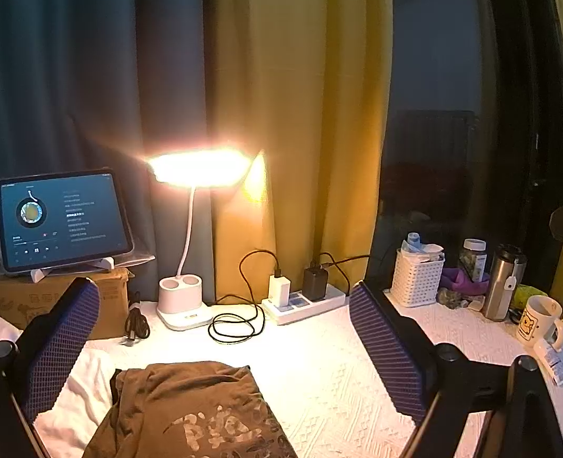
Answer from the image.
Guess how far the surface at (285,352) is from the lens.
A. 38.0cm
B. 56.0cm
B
Tell me the distance between the camera and the tablet seen at (61,218).
A. 26.7cm
B. 46.2cm
C. 8.9cm
D. 15.4cm
B
Along the viewing direction, how far away is the brown garment seen at (190,440)?
A. 53.0cm
B. 31.0cm
B
When you look at this picture and think about how far things are from the camera, which would you say is nearer, the surface at (261,435) or the white textured tablecloth seen at (348,393)?
A. the surface at (261,435)
B. the white textured tablecloth seen at (348,393)
A
